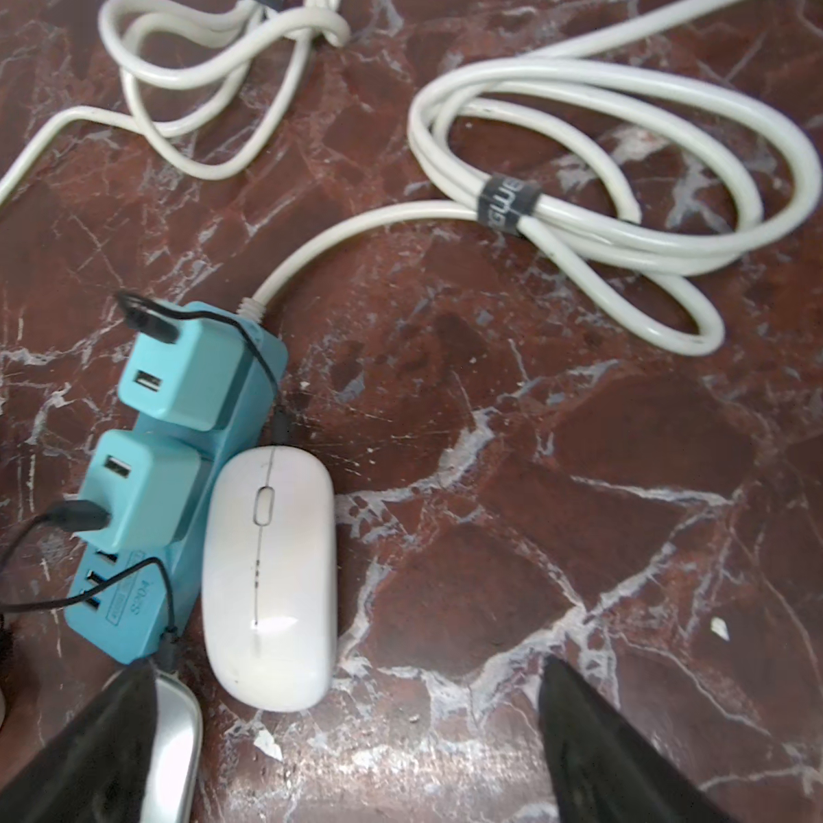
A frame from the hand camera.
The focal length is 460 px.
### 0.03 m of clearance, enough for the white mouse? Reply YES or NO.
NO.

### What's the depth of the white mouse in this frame?
About 0.195 m.

### How far is the white mouse located at (x=271, y=577) located from the teal charger located at (x=141, y=485)?
About 0.064 m.

